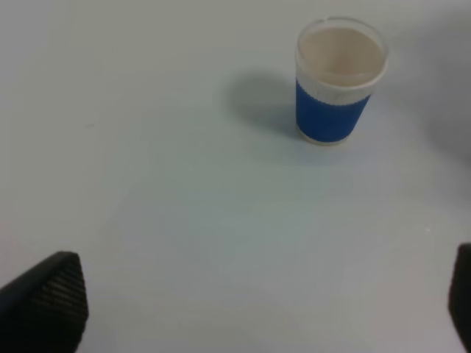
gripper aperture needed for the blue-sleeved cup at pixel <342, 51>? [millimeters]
61 millimeters
